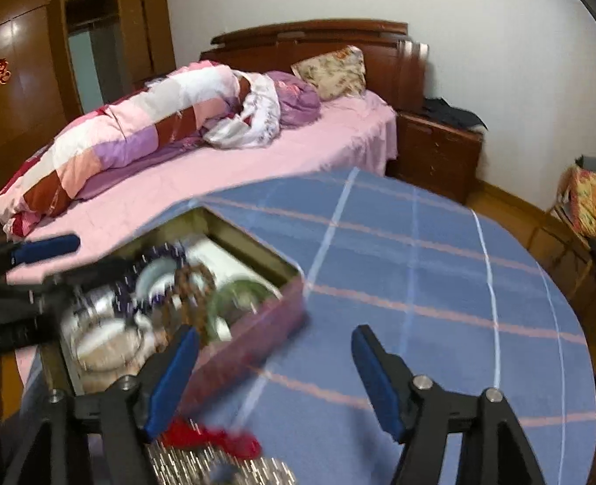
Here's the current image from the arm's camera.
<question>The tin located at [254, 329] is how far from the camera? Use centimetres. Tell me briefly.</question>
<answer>The tin located at [254, 329] has a depth from the camera of 15.9 cm.</answer>
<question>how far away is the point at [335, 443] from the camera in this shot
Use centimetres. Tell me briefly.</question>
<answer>Along the camera's viewing axis, the point at [335, 443] is 13.5 cm out.</answer>
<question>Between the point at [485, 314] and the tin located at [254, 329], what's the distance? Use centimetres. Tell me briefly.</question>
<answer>Between the point at [485, 314] and the tin located at [254, 329], the distance is 20.7 cm.</answer>
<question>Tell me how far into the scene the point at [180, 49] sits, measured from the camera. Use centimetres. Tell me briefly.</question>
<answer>The distance between the lens and the point at [180, 49] is 226.9 cm.</answer>
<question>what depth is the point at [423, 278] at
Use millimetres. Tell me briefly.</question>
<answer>The distance between the lens and the point at [423, 278] is 235 mm.</answer>
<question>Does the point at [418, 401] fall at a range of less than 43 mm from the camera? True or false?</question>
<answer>false</answer>
